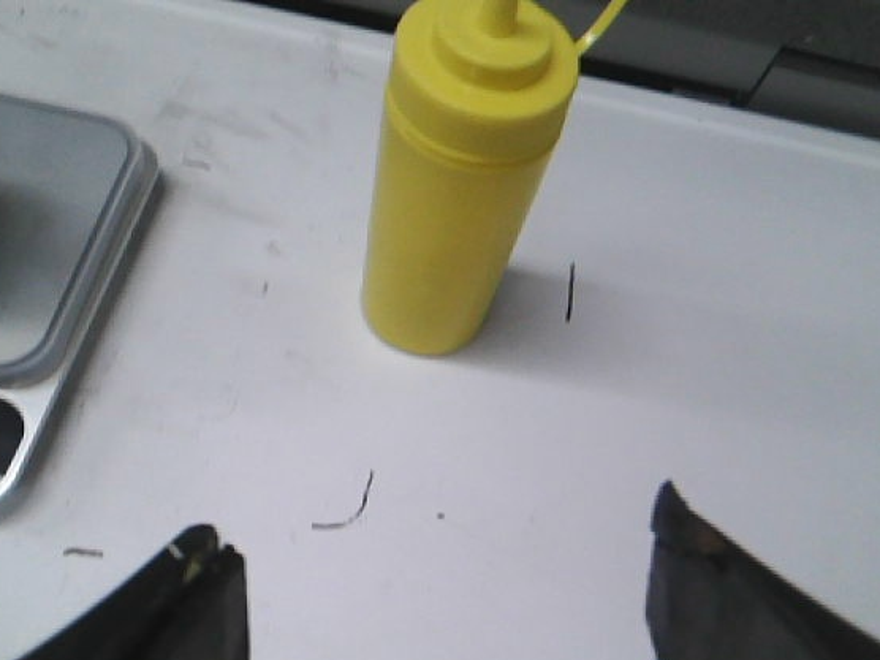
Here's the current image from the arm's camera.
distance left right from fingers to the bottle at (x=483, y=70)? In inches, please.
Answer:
Right: 0.5 inches.
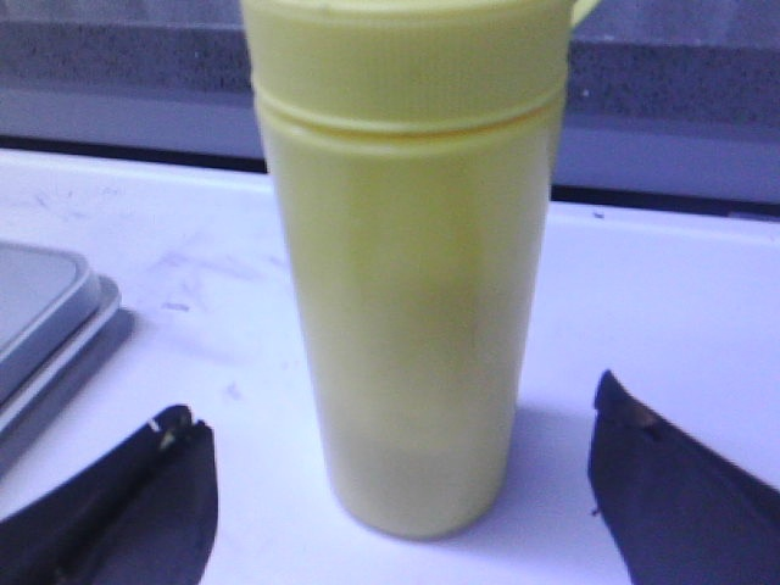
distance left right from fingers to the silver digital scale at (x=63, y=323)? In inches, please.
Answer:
Left: 5.2 inches.
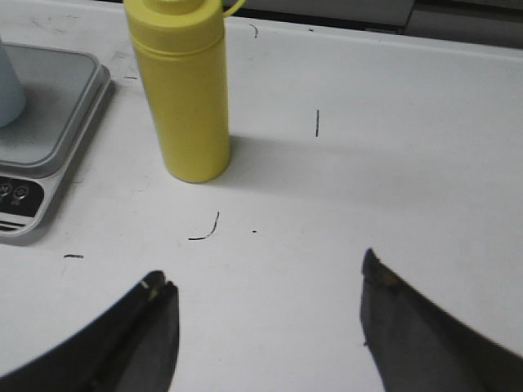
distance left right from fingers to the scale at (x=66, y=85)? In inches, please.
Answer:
Left: 7.3 inches.
